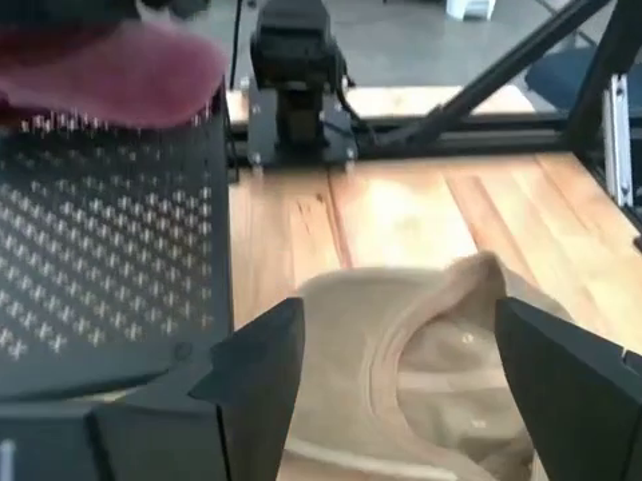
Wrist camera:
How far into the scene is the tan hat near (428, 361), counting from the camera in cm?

33.7 cm

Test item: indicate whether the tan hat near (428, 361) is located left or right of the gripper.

right

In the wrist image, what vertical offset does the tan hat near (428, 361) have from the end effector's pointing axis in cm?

down: 14.6 cm

